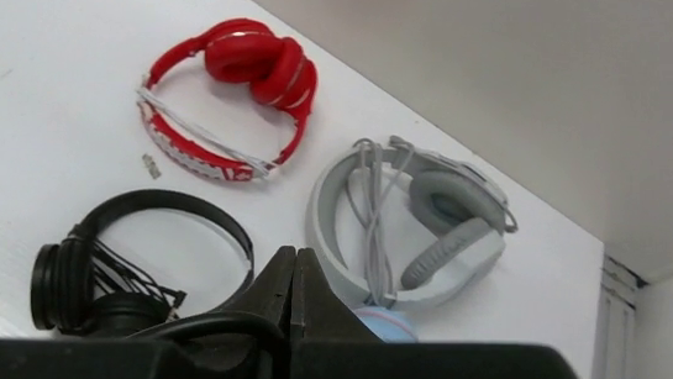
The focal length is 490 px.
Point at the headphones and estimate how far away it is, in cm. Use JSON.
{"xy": [245, 52], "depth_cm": 52.2}
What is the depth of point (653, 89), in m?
0.526
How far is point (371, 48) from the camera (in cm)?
65.1
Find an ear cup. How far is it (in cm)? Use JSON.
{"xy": [467, 233], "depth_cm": 48.3}
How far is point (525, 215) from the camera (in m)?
0.667
